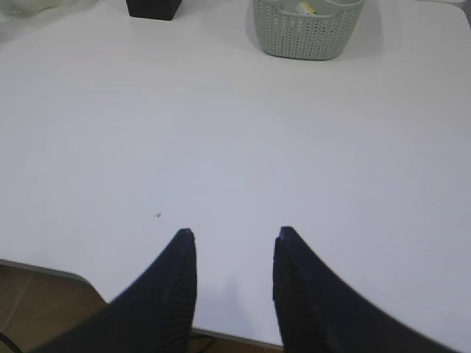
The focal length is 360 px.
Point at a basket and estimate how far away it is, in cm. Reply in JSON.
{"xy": [308, 34], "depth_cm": 48.9}
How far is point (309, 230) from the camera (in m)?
0.36
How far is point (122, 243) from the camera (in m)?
0.35
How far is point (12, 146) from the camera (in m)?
0.43
